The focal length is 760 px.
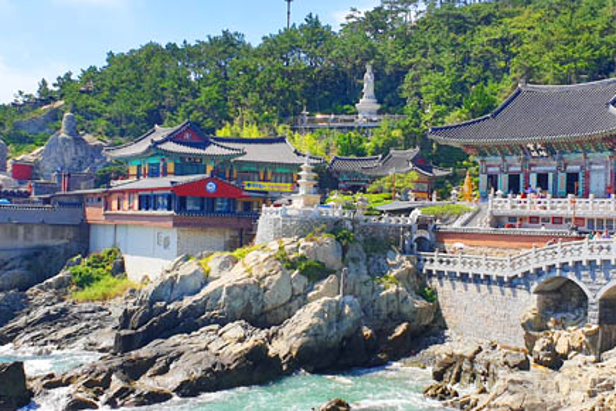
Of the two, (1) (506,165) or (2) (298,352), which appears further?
(1) (506,165)

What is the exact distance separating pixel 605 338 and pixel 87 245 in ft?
135

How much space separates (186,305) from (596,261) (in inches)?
818

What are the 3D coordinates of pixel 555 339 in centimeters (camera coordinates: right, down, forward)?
(1170, 632, 3553)

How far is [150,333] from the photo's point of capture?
1567 inches

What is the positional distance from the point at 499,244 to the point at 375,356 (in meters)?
10.5

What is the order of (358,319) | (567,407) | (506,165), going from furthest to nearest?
(506,165) > (358,319) > (567,407)

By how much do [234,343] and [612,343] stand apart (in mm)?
17811

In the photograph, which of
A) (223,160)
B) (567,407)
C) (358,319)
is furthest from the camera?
(223,160)

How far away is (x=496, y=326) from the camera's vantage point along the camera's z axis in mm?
39315

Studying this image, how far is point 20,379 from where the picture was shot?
3258 cm

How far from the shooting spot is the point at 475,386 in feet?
112

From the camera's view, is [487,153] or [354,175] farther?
[354,175]

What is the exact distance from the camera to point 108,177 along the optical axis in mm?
77211

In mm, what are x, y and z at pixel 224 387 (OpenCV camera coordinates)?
(-3803, 8286, 34475)

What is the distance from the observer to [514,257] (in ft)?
126

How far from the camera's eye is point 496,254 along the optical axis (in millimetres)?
43136

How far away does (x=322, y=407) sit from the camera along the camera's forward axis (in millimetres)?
30990

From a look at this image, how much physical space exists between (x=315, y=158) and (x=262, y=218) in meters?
16.4

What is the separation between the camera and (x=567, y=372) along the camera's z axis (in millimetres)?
28158

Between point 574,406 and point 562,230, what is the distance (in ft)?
60.1

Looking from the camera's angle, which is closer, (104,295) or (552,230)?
(552,230)

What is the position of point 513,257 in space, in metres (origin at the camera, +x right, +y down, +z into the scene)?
(10.46, 2.63, 38.49)
